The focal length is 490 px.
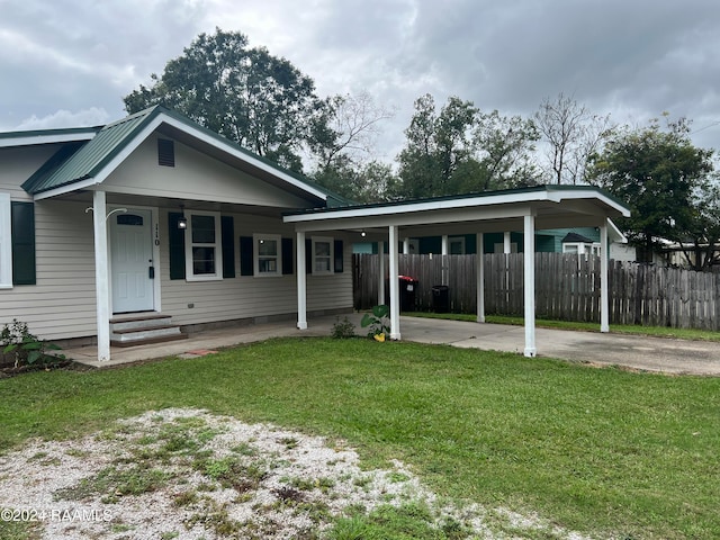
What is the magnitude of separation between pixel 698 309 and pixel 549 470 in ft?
28.9

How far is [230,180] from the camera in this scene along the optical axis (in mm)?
9062

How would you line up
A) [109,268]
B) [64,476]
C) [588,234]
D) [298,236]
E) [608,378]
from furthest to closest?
[588,234] > [298,236] > [109,268] > [608,378] > [64,476]

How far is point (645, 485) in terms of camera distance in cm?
294

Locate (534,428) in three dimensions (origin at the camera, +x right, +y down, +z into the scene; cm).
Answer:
(143, 130, 398)

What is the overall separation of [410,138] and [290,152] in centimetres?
634

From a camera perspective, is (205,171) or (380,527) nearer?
(380,527)

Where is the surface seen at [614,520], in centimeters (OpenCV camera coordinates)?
(134, 131, 255)

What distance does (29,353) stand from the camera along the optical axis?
6777mm

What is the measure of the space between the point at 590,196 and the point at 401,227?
437 centimetres

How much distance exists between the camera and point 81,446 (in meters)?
3.77

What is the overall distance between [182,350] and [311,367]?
2585 mm

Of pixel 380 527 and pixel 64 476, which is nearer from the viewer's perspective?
pixel 380 527

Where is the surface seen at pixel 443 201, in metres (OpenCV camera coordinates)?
(1.33, -1.08, 7.69)

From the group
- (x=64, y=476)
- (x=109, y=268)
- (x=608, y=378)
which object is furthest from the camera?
(x=109, y=268)

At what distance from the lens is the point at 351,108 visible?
2767 cm

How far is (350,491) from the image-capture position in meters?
2.94

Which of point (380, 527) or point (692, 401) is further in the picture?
point (692, 401)

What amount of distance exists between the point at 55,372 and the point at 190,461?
408 centimetres

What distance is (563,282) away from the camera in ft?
38.6

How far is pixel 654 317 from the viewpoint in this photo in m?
10.4

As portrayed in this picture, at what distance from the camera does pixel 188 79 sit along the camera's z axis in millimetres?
24906

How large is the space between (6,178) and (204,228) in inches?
133
